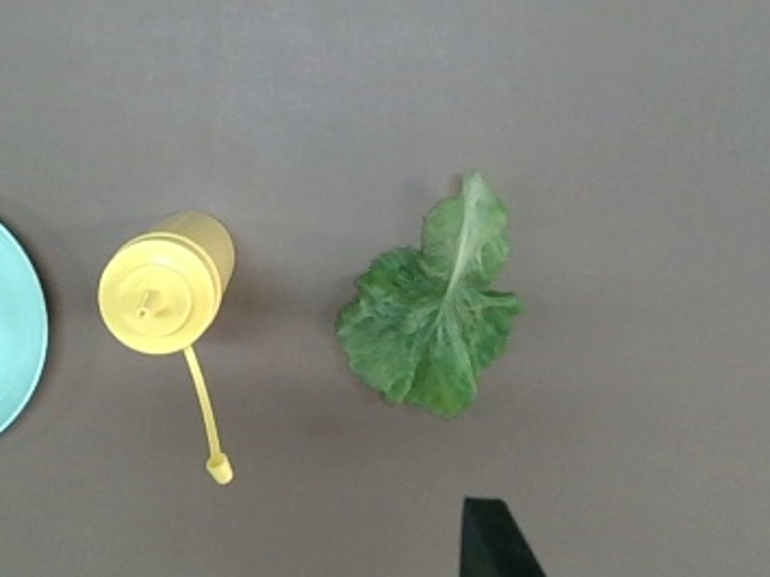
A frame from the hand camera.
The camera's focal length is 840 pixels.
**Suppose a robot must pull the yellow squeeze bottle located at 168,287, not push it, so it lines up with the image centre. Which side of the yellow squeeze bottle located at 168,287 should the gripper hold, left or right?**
right

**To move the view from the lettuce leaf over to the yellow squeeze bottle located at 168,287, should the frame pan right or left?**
left

